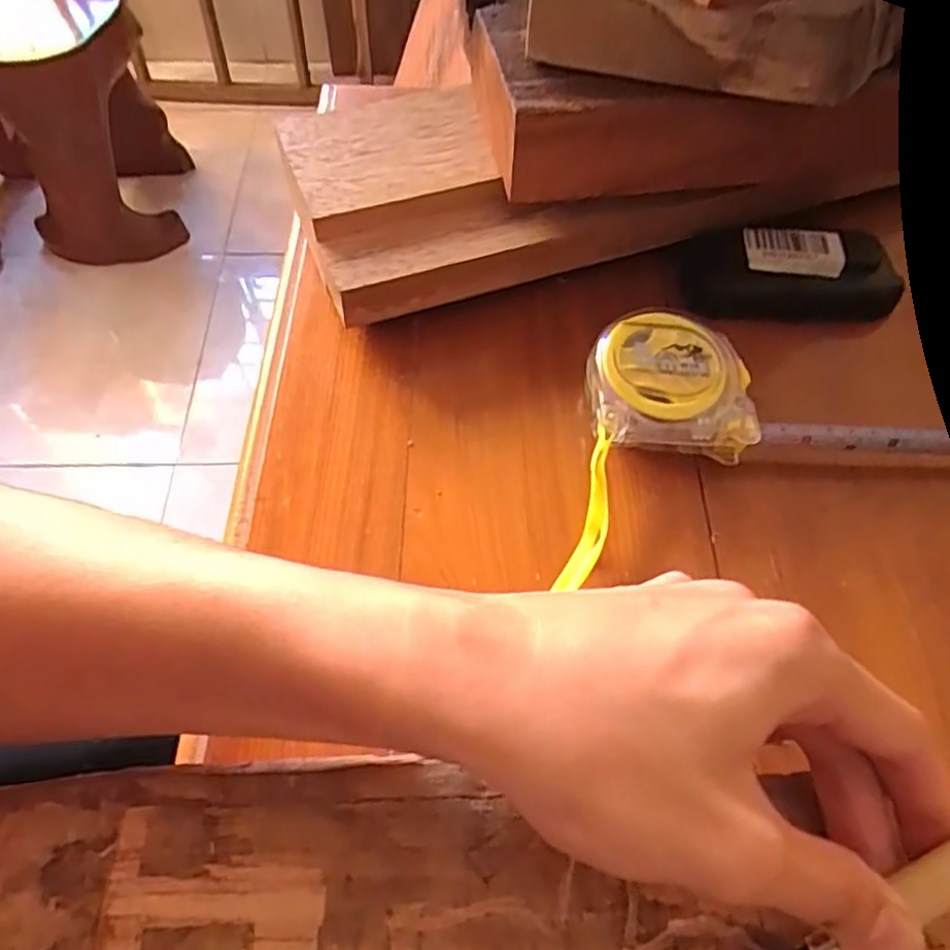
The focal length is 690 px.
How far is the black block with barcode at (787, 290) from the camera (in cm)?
36.2
